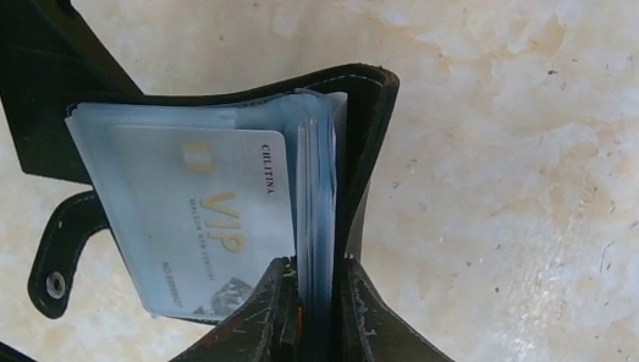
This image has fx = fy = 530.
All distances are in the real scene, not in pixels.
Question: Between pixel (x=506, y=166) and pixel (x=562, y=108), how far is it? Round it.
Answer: Around 4 centimeters.

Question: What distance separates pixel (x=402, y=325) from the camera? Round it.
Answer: Around 9 centimeters.

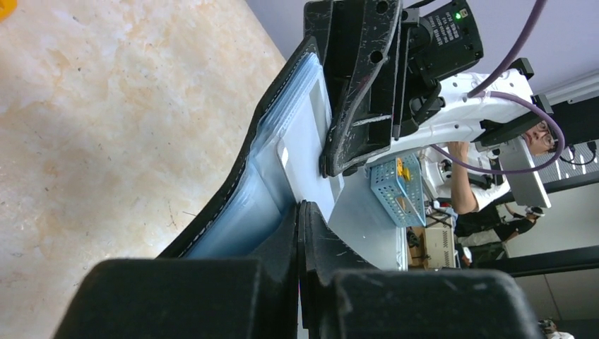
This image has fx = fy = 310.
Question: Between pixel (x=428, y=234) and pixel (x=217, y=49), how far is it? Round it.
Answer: Around 307 centimeters.

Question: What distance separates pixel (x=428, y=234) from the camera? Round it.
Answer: Around 309 centimeters.

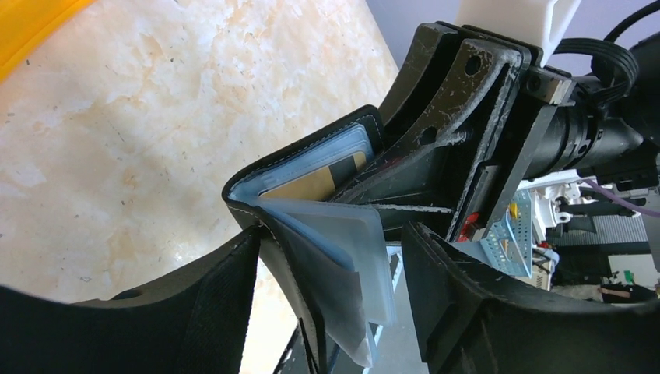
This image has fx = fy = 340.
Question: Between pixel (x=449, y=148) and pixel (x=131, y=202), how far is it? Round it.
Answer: Around 22 centimeters.

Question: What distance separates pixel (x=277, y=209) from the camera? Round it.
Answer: Around 14 centimeters.

